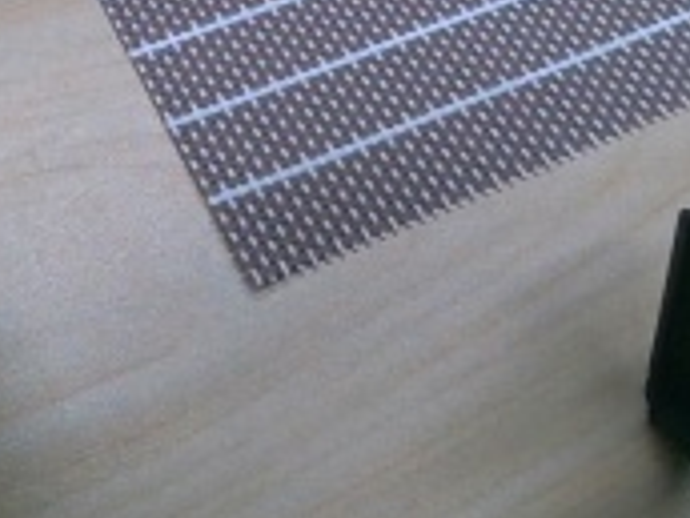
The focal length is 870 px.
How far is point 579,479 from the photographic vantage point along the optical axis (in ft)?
0.330

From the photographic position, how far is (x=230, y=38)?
4.69 inches

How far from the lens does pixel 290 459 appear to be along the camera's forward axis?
9.7 cm

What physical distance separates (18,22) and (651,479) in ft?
0.322

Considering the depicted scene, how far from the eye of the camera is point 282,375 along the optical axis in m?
0.101

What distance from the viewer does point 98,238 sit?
0.104 meters

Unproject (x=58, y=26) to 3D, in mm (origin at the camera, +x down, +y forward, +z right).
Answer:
(-33, 116, -40)

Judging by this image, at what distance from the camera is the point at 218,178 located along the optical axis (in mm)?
110

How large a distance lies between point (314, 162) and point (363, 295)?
0.019 m

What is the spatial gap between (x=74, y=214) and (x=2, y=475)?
0.032m

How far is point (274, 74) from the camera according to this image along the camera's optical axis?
0.118 meters

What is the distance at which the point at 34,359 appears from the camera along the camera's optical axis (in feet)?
0.318

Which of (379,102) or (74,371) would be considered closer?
(74,371)

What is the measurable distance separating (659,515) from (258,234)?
54mm

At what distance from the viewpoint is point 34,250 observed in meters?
0.102

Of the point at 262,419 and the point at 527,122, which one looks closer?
the point at 262,419

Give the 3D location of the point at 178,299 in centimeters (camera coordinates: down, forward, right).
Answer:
(0.5, 10.2, -2.0)

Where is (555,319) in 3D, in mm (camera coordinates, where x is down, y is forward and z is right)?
(7, 108, 24)

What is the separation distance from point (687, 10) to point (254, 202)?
0.230 feet

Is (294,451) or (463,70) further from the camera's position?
(463,70)
